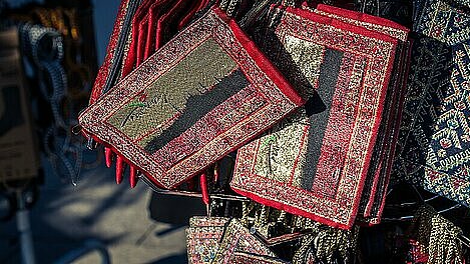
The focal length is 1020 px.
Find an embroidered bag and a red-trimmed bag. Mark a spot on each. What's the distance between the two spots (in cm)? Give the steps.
Embroidered bag: pixel (325, 123), depth ≈ 92.4 cm
Red-trimmed bag: pixel (191, 101), depth ≈ 92.0 cm
Gap in the image plane ≈ 12.2 cm
Depth gap = 92.4 - 92.0 = 0.4 cm
Total distance = √(gap in the image plane² + depth gap²) = √(12.2² + 0.4²) = 12.2 cm
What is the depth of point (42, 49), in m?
1.17
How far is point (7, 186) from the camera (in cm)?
121.9
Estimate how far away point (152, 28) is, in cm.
91.6
